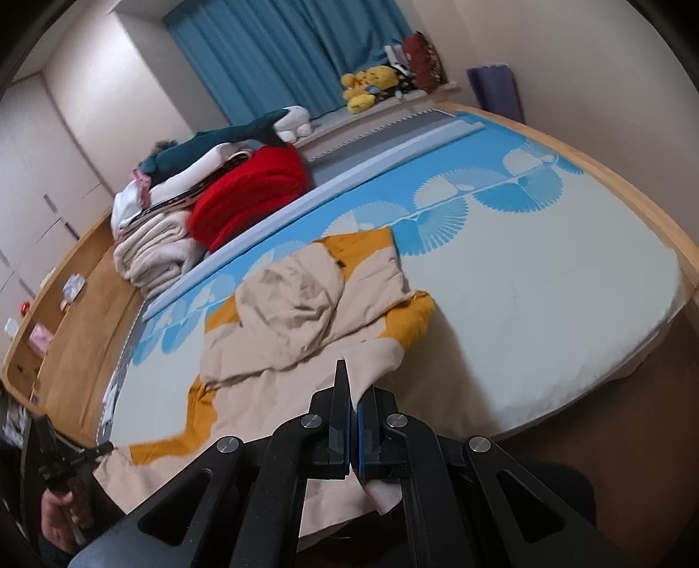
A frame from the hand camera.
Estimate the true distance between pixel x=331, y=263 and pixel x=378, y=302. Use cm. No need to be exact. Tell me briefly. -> That's roughly 17 cm.
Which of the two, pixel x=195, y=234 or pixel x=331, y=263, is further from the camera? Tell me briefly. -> Farther: pixel x=195, y=234
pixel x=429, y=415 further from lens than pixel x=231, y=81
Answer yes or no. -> no
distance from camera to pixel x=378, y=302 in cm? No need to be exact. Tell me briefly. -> Roughly 48 cm from the viewpoint.
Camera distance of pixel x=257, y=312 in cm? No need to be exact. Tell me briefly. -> Looks like 54 cm.
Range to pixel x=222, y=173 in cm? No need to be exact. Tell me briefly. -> About 98 cm from the camera.
